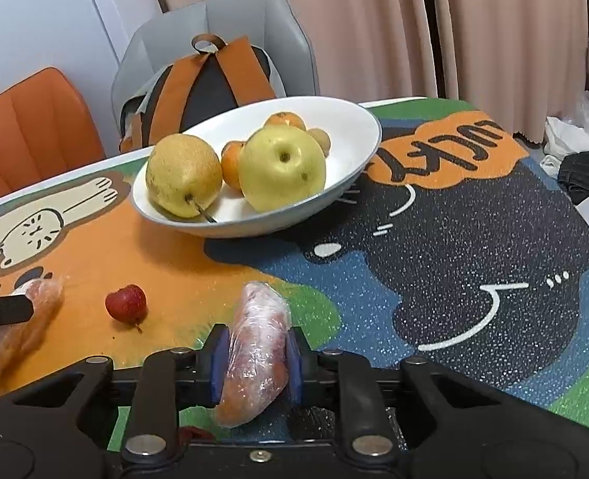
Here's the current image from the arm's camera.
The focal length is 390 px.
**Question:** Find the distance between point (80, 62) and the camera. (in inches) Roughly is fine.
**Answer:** That's 35 in.

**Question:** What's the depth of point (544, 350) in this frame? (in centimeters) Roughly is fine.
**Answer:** Estimated at 16 cm.

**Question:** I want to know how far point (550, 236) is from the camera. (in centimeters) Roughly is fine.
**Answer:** Looks like 21 cm.

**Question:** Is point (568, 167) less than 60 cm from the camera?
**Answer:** Nope

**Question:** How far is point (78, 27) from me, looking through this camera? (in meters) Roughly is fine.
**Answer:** Looks like 0.84 m.

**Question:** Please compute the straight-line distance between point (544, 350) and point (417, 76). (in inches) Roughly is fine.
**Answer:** I get 57 in.

